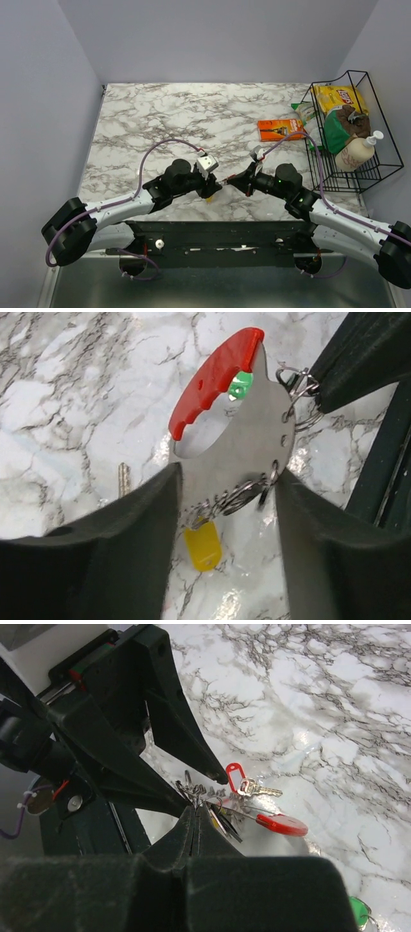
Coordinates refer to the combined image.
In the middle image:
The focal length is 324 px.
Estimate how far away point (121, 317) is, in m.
0.277
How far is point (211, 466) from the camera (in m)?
0.166
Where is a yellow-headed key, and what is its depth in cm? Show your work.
Position in the image: (202, 545)
Opposite edges: (187, 552), (219, 543)
Apparent span = √((219 − 187)² + (552 − 543)²) = 33 px
Actual span ≈ 2.3 cm
Distance from the camera = focal length × actual span / apparent span = 324 × 2.3 / 33 = 22.6 cm
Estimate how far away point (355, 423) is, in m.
0.296
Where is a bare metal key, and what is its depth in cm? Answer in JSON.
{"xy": [123, 479], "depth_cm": 24.0}
